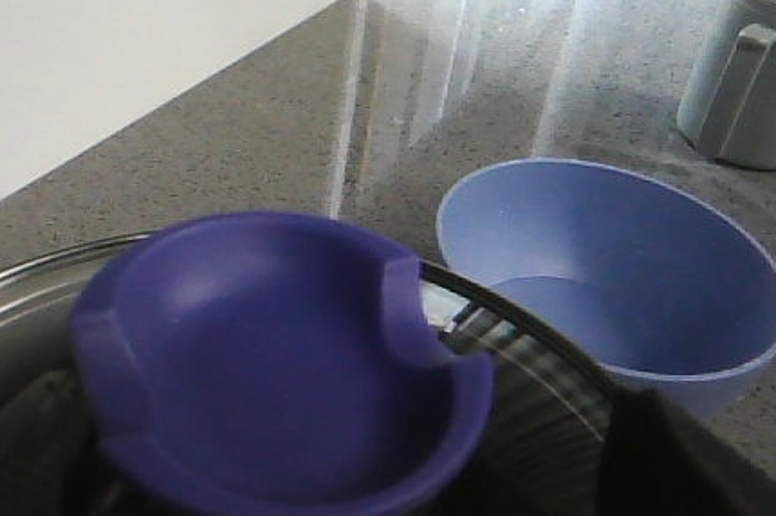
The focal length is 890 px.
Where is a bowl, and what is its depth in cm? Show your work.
Position in the image: (277, 390)
Edge pixels: (97, 426), (434, 331)
Size in pixels = √((434 - 97)² + (426 - 331)²) = 350 px
Physical size ≈ 5.0 cm
Distance from the camera = focal length · physical size / size in pixels = 890 · 5.0 / 350 = 12.7 cm
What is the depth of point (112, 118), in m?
0.515
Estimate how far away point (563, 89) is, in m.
0.649
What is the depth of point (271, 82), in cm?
59.9
